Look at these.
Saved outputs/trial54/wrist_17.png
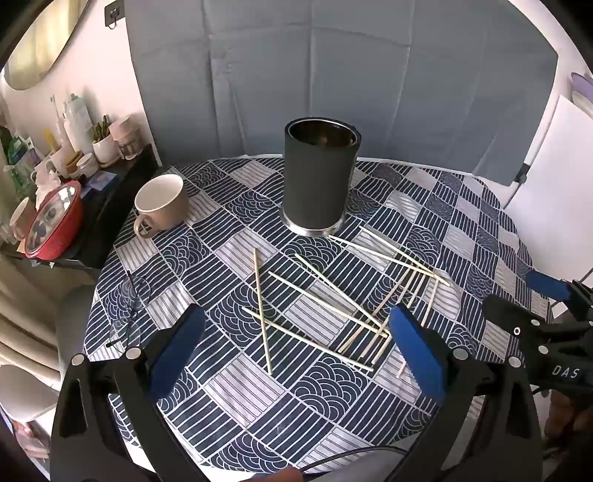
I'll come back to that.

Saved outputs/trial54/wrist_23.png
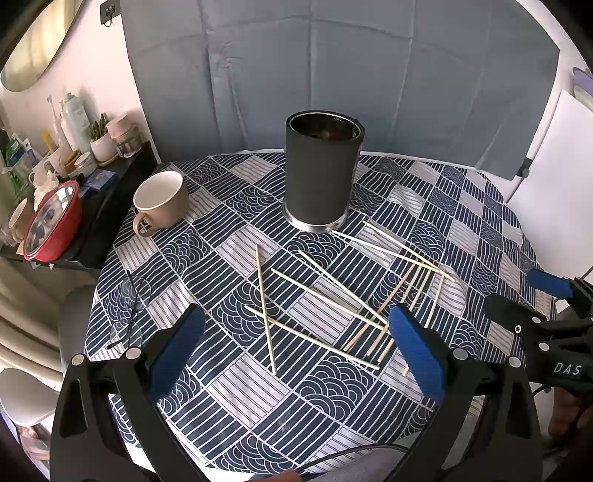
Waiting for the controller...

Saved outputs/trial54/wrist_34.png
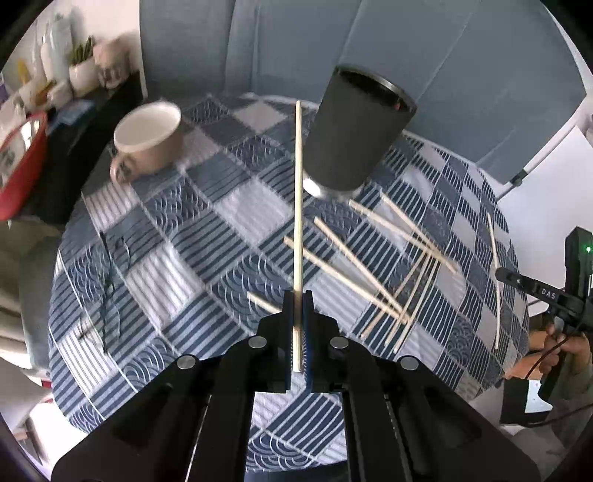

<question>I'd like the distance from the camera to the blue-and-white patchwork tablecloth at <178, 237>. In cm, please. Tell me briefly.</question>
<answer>24.4 centimeters.</answer>
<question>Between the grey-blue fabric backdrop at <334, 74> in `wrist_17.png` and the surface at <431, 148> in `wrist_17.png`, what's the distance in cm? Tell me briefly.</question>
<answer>Approximately 32.6 centimeters.</answer>
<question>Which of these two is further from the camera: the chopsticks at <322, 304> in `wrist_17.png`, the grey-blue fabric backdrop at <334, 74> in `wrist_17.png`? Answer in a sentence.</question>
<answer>That's the grey-blue fabric backdrop.</answer>
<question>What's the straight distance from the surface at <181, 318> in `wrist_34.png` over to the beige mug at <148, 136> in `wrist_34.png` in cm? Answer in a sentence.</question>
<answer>It's about 24.9 centimeters.</answer>
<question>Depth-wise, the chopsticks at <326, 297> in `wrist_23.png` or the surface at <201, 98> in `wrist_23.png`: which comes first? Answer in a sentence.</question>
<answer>The closer one is the chopsticks at <326, 297> in `wrist_23.png`.</answer>
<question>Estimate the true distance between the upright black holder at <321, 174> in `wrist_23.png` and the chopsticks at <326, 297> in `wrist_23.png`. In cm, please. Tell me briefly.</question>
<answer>16.4 centimeters</answer>
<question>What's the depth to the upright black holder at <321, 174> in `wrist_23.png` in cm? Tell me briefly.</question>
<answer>Roughly 28.9 centimeters from the viewpoint.</answer>
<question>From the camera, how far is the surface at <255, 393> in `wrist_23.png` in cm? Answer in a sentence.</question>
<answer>It's about 22.4 centimeters away.</answer>
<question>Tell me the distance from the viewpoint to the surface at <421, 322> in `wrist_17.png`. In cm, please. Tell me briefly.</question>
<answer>Roughly 28.5 centimeters from the viewpoint.</answer>
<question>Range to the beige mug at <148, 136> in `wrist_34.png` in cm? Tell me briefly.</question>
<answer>Depth: 24.8 centimeters.</answer>
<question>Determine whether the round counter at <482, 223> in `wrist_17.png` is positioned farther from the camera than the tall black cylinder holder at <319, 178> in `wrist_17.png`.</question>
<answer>yes</answer>
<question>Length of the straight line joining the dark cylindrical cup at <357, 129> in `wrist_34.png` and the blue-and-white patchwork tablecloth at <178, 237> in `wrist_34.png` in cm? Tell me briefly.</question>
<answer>23.8 centimeters</answer>
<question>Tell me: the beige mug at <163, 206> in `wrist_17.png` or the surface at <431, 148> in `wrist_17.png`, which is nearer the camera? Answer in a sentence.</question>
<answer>The beige mug at <163, 206> in `wrist_17.png` is nearer.</answer>
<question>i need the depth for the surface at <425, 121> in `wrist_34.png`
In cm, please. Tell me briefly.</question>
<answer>Looks like 43.2 centimeters.</answer>
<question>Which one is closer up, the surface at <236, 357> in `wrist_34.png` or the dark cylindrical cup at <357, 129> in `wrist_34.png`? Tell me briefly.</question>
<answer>the surface at <236, 357> in `wrist_34.png`</answer>
